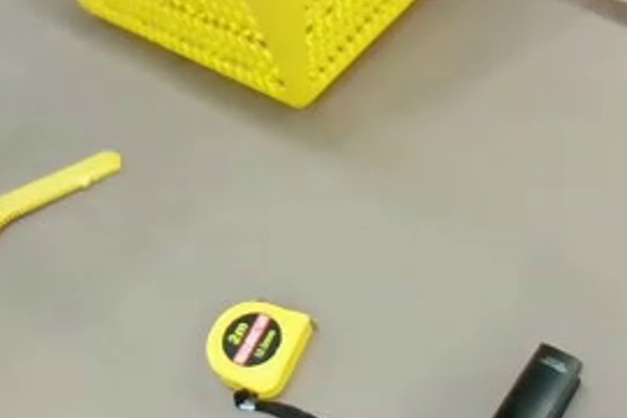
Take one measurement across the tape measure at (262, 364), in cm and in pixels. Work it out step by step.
Actual size ≈ 7.2 cm
Endpoints: (256, 304), (268, 414)
Size in the image = sqrt((268 - 256)^2 + (414 - 304)^2) = 111 px
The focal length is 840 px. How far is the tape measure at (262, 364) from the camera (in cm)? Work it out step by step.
Distance = focal length * actual size / size in the image = 840 * 7.2 / 111 = 54.5 cm
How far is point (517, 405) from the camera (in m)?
0.456
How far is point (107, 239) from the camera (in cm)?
62.4
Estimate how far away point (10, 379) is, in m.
0.576
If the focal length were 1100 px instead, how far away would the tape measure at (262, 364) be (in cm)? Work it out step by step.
Distance = focal length * actual size / size in the image = 1100 * 7.2 / 111 = 71.4 cm
